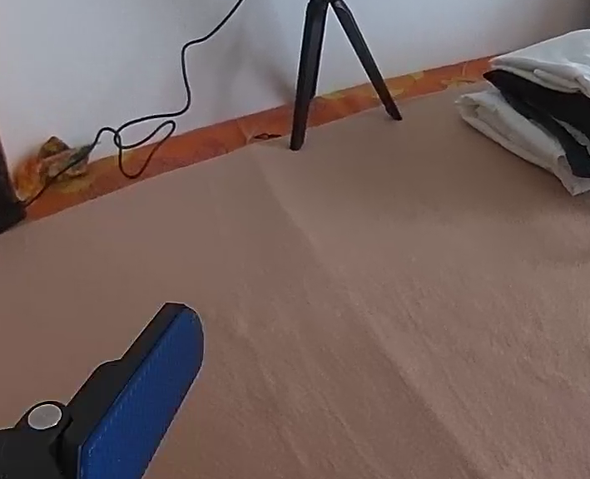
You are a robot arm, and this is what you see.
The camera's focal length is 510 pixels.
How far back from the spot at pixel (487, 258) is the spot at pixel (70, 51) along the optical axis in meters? 0.139
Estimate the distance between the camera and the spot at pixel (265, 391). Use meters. 0.293
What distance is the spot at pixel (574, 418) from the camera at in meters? 0.240
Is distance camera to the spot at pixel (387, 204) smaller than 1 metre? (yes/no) yes
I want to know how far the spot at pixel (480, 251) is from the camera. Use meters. 0.361
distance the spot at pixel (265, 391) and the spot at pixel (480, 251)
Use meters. 0.187
